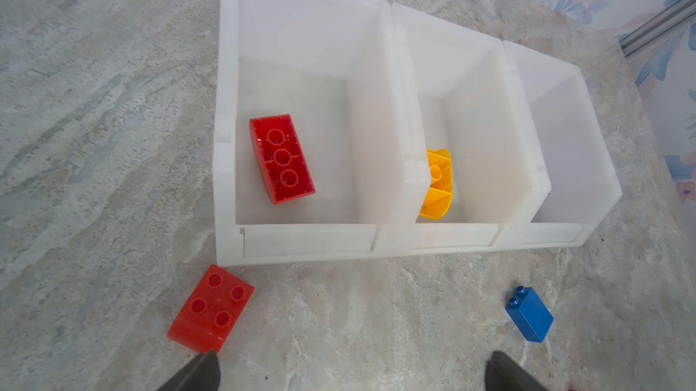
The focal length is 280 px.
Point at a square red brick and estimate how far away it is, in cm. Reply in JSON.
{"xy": [211, 309], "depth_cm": 17.3}
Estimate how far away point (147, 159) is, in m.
0.200
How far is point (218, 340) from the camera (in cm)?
17.1
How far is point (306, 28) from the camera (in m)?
0.224
